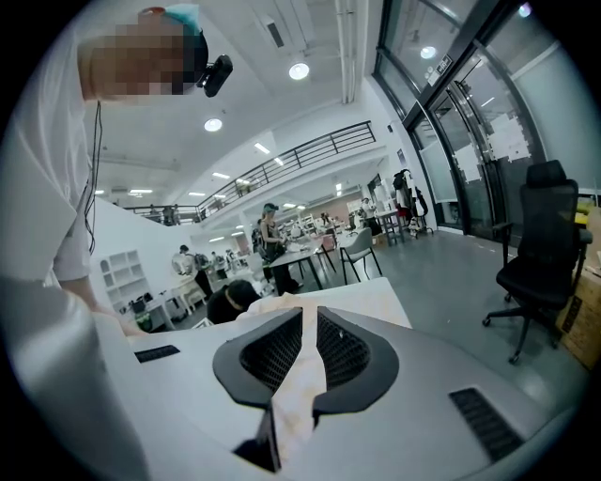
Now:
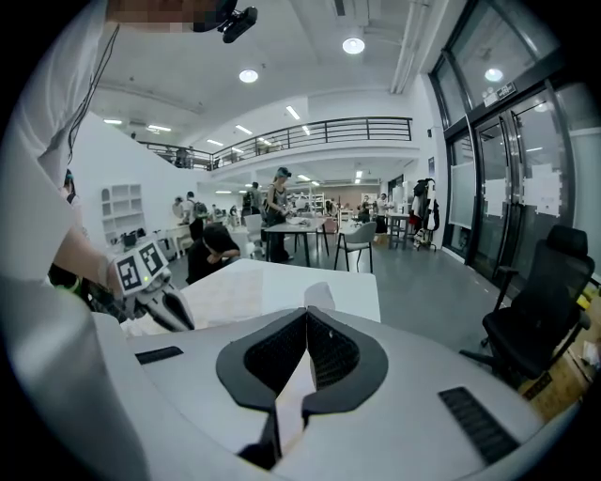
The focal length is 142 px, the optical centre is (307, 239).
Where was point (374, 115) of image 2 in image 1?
[335, 129]
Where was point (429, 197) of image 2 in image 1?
[409, 186]
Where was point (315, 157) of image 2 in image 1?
[294, 184]
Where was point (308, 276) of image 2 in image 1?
[328, 297]
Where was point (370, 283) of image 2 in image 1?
[384, 285]
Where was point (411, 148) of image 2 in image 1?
[378, 148]
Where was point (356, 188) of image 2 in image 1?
[340, 200]
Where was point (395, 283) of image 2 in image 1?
[406, 276]
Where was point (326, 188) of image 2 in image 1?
[312, 208]
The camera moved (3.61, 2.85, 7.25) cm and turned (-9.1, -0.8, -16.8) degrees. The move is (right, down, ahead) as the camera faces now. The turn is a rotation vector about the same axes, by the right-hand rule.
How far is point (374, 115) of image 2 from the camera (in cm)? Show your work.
Same point in image 1: (335, 129)
Lens distortion: too large to triangulate
Estimated depth ~ 344.8 cm
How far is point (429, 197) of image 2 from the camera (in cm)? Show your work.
Same point in image 1: (409, 186)
Lens distortion: too large to triangulate
Estimated depth ~ 253.9 cm
